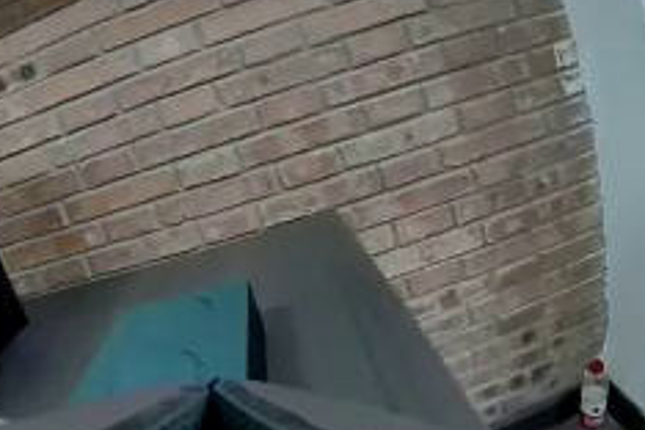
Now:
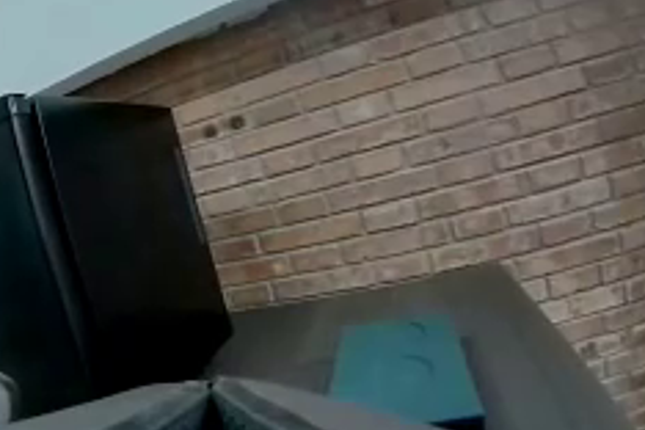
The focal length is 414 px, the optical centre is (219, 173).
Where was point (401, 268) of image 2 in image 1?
[226, 226]
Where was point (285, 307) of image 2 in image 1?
[99, 283]
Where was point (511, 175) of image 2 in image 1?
[343, 111]
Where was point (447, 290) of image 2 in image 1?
[275, 249]
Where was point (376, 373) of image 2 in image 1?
[129, 380]
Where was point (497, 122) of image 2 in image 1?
[324, 52]
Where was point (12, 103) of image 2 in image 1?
out of view
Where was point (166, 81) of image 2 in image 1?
out of view
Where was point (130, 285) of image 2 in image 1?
out of view
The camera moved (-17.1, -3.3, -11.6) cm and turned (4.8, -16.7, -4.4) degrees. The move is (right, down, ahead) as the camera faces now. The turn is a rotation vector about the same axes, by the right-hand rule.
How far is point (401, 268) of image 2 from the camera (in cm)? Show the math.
Same point in image 1: (226, 226)
Lens distortion: too large to triangulate
Estimated depth ≈ 86.0 cm
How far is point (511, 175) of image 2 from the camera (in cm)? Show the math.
Same point in image 1: (343, 111)
Lens distortion: too large to triangulate
Estimated depth ≈ 76.1 cm
